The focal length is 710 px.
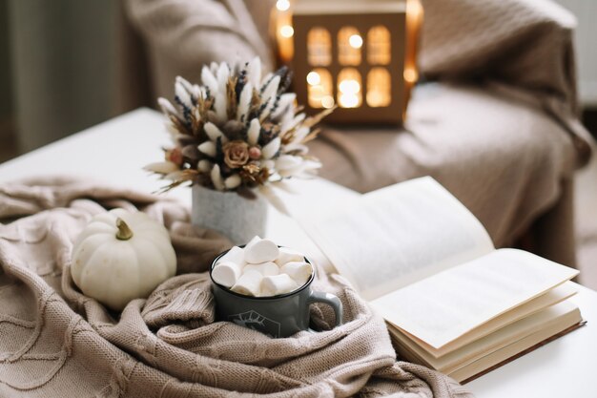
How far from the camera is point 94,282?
856mm

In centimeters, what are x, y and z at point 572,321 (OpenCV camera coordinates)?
(35, 15, 90)

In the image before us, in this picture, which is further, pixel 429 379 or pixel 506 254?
pixel 506 254

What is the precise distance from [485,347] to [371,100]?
0.97 m

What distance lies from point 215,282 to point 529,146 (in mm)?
1173

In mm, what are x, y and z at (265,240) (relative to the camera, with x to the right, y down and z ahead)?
(-37, 46, 797)

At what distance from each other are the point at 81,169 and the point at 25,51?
4.93 feet

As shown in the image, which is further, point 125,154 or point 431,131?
point 431,131

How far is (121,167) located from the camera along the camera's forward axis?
1.34m

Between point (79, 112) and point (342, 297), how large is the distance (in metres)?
2.32

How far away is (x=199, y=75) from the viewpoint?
169cm

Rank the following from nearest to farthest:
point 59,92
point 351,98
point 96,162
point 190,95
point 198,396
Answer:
1. point 198,396
2. point 190,95
3. point 96,162
4. point 351,98
5. point 59,92

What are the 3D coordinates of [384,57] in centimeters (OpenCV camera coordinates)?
(20, -33, 166)

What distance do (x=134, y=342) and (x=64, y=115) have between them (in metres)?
2.28

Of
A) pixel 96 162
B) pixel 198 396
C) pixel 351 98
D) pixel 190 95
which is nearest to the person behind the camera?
pixel 198 396

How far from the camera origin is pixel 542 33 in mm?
1787

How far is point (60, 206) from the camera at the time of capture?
44.0 inches

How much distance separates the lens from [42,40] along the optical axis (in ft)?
8.75

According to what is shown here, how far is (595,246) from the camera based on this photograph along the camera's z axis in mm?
2324

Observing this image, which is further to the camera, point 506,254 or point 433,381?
point 506,254

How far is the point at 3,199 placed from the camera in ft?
3.60

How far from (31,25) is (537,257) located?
7.29ft

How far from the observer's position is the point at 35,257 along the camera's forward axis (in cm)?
99
